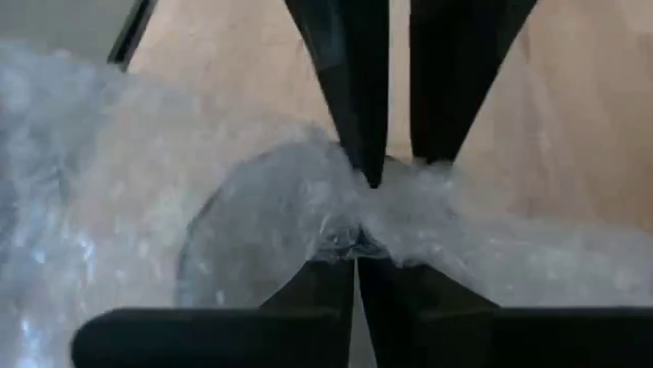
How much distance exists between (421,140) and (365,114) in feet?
0.07

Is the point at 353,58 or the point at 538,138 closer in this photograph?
the point at 353,58

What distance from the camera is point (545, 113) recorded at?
0.24 meters

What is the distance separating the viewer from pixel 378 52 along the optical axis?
81 mm

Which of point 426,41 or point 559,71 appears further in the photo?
point 559,71

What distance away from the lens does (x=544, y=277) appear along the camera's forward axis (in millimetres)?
198

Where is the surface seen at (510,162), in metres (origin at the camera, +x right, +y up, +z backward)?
(0.126, 0.015, -0.228)

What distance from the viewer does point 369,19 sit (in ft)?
0.26

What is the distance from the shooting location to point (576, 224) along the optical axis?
21.0 centimetres

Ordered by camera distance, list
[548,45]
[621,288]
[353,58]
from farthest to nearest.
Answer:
[548,45] → [621,288] → [353,58]

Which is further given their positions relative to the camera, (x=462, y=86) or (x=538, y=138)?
(x=538, y=138)

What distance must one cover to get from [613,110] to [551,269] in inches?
5.38

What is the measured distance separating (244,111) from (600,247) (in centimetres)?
25.1

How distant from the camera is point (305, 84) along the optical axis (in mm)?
255

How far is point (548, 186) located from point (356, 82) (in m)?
0.20

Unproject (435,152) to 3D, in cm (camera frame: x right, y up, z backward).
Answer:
(3.1, 0.9, -9.7)

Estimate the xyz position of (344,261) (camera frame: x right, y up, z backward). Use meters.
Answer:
(0.004, -0.018, -0.078)

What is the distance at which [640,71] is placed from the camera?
25.9cm

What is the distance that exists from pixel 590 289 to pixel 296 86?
231 millimetres

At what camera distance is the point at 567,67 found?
0.26 metres

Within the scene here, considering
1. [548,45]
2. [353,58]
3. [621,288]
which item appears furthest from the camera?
[548,45]

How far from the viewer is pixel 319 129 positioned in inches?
9.39
